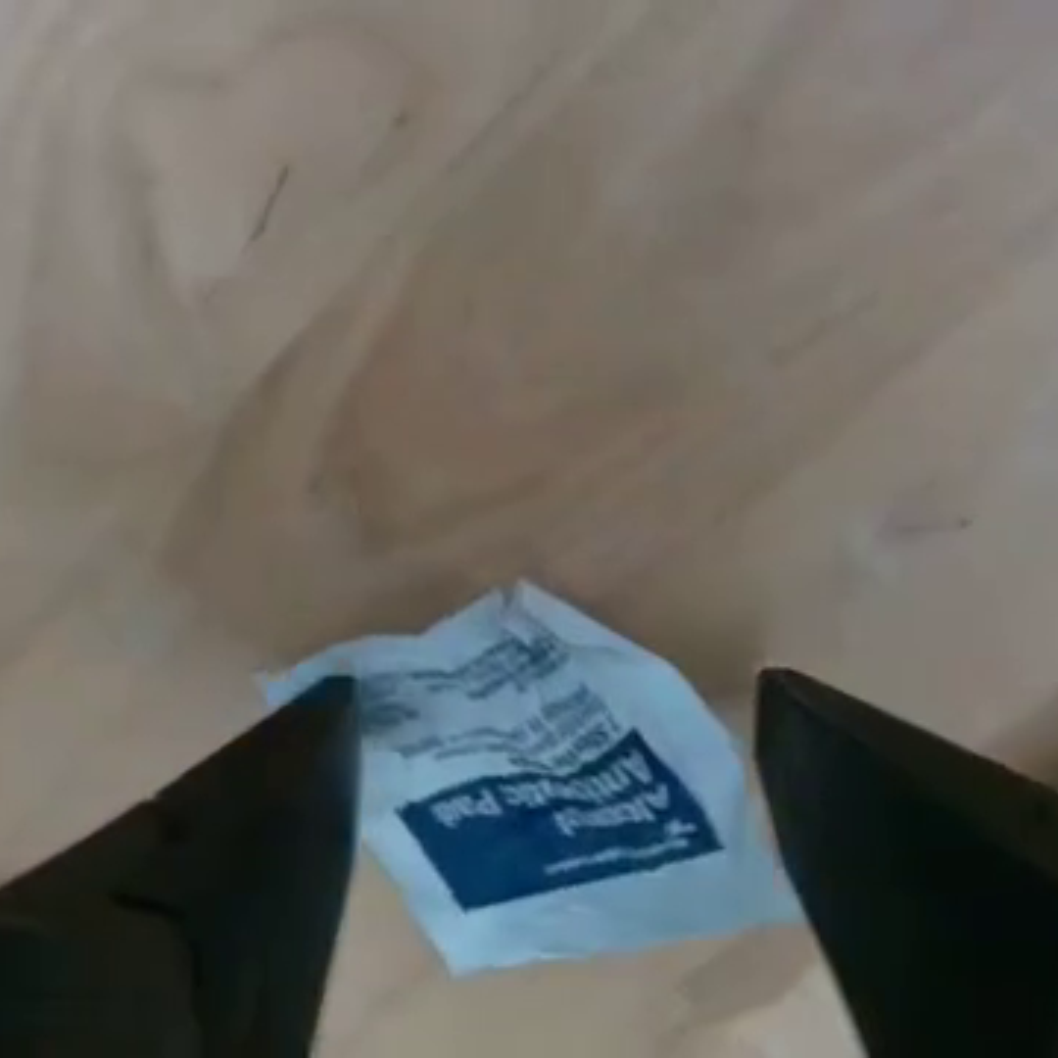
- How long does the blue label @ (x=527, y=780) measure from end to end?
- Probably 3.2cm.
